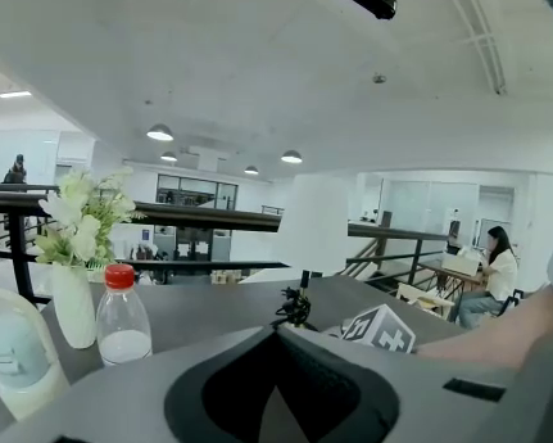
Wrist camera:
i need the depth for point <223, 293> approx. 0.6 m
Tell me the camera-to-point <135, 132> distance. approx. 4.7 m
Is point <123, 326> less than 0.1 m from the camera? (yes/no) no
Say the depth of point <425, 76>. approx. 2.2 m
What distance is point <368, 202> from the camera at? approx. 5.4 m
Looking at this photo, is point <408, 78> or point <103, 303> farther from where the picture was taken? point <408, 78>
